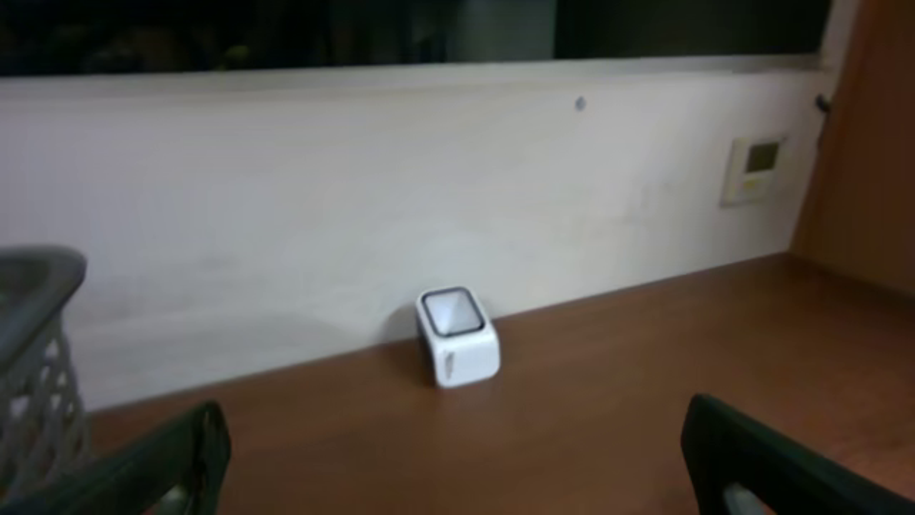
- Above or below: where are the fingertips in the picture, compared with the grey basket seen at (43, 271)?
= below
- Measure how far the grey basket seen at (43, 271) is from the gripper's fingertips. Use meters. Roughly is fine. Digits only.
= 0.36
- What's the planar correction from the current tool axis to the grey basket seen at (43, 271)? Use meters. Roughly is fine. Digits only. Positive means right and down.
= -0.28, 0.07
